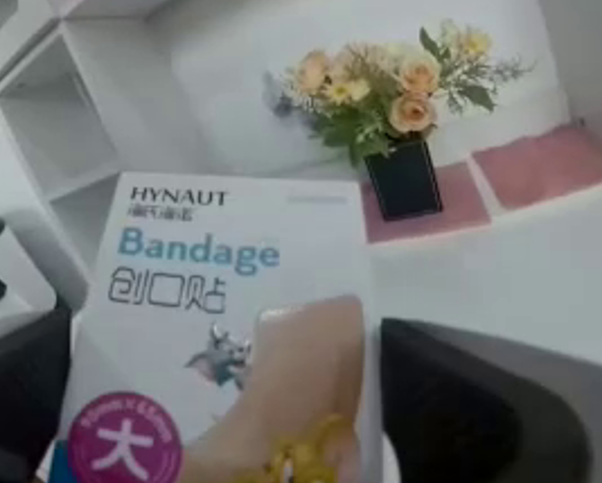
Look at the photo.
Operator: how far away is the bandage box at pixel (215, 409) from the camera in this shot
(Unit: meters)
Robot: It's 0.081 m away.
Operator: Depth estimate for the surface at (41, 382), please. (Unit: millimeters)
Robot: Maybe 64 mm.
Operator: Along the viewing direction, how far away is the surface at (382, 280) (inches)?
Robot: Its depth is about 18.0 in.
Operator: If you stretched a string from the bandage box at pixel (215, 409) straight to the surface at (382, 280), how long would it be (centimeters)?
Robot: roughly 39.7 cm
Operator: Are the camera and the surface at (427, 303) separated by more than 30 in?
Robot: no
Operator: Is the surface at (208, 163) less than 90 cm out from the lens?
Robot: yes
